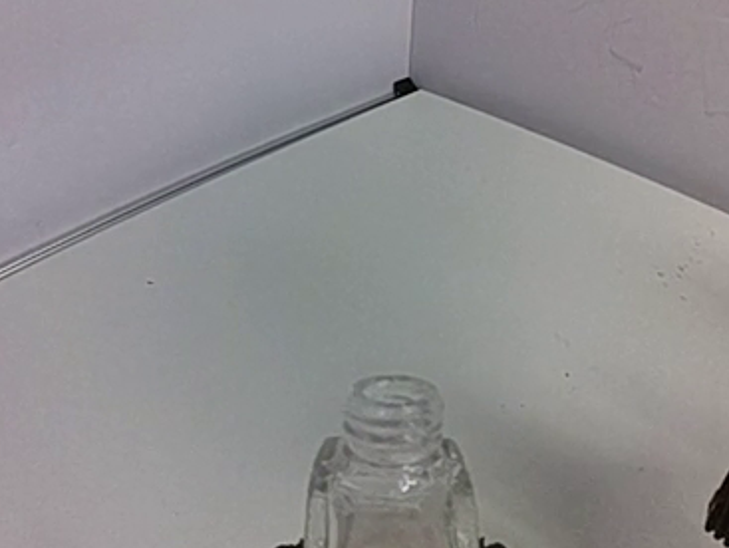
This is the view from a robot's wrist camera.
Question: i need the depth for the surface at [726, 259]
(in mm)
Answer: ~573 millimeters

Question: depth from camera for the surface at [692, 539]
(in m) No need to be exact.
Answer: ~0.35 meters

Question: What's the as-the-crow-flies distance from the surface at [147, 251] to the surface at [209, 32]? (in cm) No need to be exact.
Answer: ~24 centimeters

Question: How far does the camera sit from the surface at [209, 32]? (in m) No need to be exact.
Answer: ~0.65 meters

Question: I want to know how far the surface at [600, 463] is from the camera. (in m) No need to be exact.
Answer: ~0.40 meters

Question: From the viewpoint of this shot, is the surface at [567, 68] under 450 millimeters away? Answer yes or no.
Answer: no

